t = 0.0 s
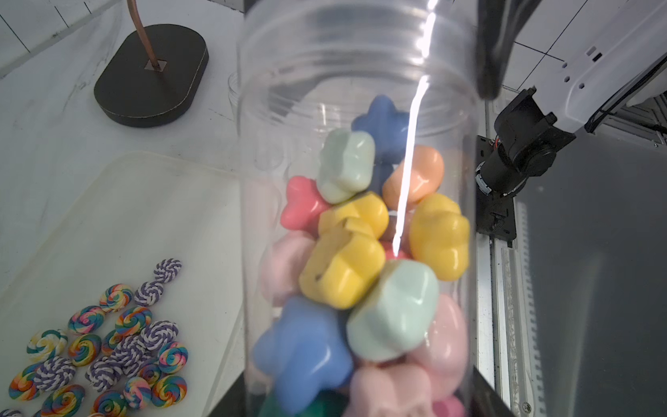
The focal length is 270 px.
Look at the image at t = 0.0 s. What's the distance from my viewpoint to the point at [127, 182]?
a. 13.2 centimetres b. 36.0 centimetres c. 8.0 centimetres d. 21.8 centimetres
b. 36.0 centimetres
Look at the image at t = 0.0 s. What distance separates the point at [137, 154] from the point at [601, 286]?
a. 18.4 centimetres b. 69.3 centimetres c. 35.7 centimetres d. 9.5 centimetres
b. 69.3 centimetres
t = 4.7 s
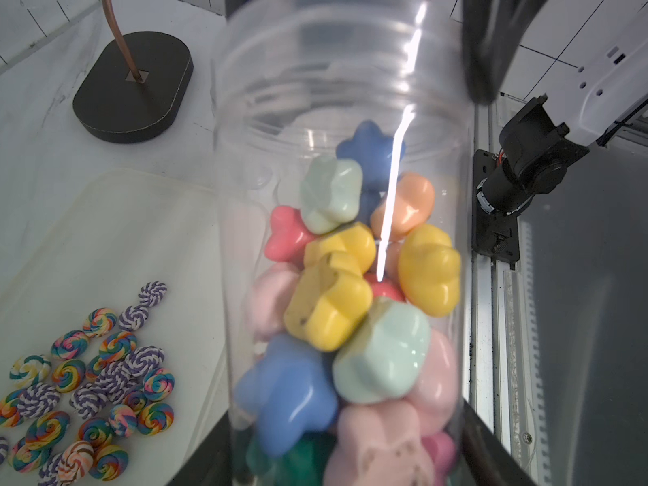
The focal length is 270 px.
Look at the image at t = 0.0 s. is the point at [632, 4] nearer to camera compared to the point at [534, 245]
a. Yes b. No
a. Yes
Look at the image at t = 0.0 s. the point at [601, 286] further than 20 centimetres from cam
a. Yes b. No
a. Yes
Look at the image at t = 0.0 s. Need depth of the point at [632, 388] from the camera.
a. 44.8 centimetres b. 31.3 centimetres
b. 31.3 centimetres
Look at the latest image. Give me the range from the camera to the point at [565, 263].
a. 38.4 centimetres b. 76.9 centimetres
a. 38.4 centimetres
